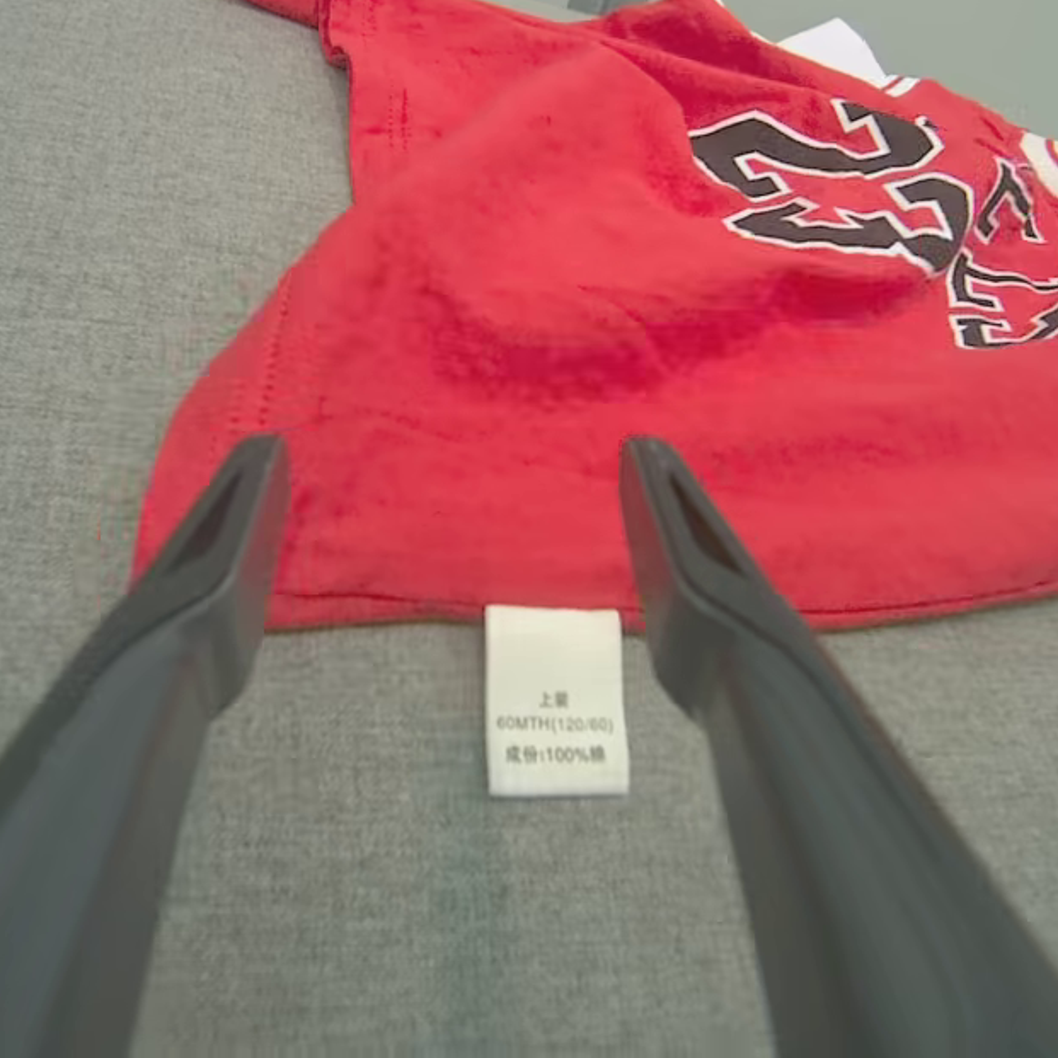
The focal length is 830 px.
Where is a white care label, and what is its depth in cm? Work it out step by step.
Position in the image: (552, 701)
Endpoints: (554, 611), (558, 796)
Size in pixels = √((558 − 554)² + (796 − 611)²) = 185 px
Real size ≈ 3.1 cm
Distance = focal length × real size ÷ size in pixels = 830 × 3.1 ÷ 185 = 13.9 cm
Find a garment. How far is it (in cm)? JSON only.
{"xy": [702, 309], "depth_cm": 20.4}
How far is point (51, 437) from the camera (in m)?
0.154
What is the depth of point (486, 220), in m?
0.201
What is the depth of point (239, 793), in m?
0.126
